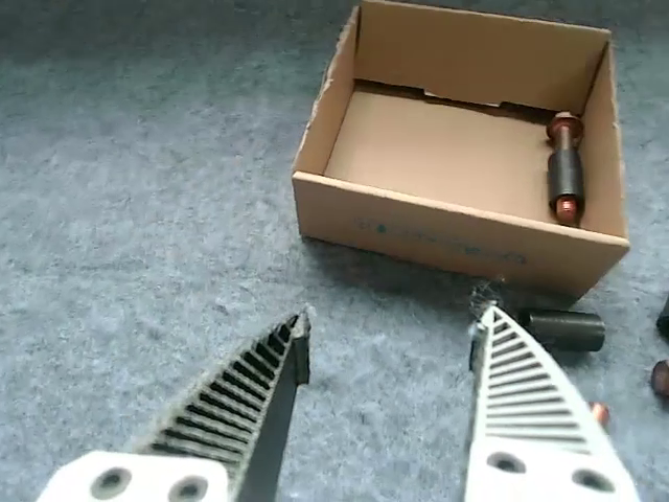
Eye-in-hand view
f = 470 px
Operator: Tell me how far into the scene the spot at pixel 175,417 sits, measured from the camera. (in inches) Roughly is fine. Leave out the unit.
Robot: 4
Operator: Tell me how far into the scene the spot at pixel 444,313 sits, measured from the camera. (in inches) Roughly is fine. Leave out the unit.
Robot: 9
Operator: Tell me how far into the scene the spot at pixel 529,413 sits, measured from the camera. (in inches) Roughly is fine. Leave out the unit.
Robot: 3
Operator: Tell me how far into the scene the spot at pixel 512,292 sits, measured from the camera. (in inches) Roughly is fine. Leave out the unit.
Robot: 10
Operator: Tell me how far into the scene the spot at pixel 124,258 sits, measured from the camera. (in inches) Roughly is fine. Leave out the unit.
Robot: 10
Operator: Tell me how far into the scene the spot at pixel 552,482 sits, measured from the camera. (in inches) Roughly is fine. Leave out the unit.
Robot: 3
